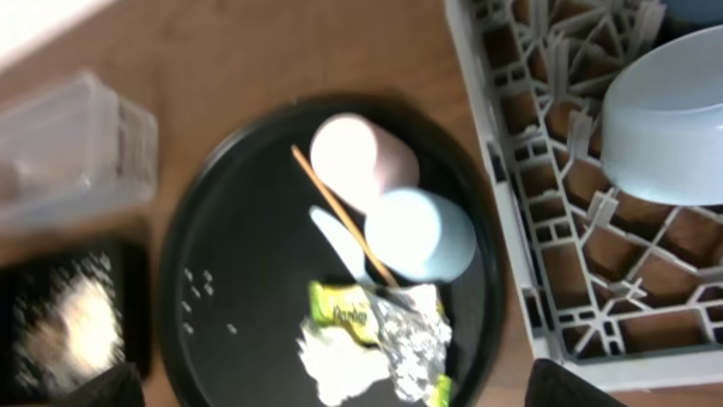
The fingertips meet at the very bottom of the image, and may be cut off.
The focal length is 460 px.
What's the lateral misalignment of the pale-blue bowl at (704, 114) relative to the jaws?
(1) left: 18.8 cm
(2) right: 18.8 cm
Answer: (2)
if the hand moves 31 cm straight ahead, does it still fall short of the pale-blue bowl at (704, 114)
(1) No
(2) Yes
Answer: (1)
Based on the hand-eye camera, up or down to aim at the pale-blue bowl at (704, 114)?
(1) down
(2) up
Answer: (2)
